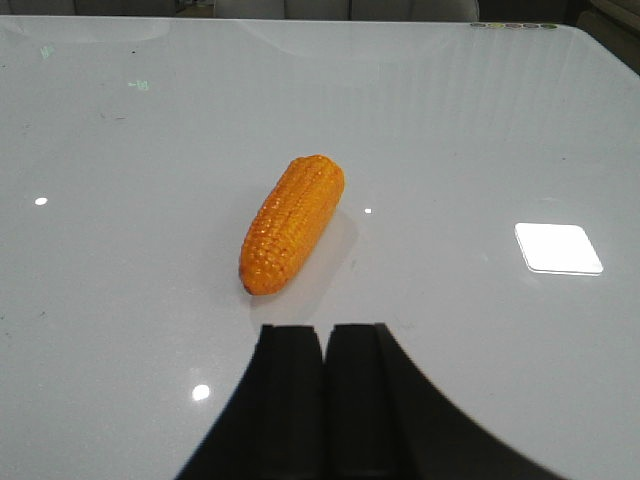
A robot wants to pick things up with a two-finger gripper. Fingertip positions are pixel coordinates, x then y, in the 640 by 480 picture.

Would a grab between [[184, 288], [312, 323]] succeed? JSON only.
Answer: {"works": false, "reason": "slips"}

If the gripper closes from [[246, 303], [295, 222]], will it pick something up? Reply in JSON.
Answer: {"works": false, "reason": "finger_hits_object"}

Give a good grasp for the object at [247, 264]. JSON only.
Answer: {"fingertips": [[245, 216], [348, 235]]}

